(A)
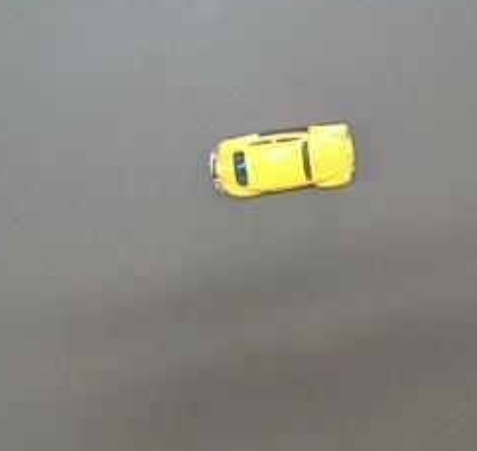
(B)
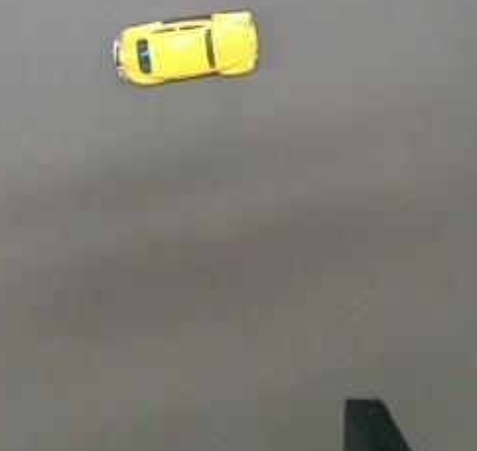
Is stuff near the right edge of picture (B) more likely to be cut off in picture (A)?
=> yes
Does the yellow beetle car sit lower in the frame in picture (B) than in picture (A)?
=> no
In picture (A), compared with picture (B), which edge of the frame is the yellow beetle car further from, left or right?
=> left
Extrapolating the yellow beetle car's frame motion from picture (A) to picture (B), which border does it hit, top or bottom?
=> top
